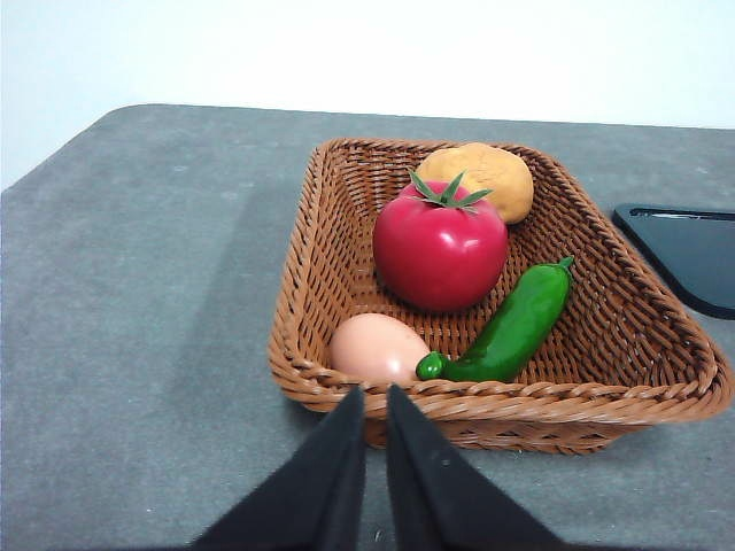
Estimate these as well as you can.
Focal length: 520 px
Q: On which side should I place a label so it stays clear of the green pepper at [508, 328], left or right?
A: left
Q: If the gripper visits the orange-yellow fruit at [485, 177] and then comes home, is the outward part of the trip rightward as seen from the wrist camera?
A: yes
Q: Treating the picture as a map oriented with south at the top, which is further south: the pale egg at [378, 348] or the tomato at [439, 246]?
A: the tomato
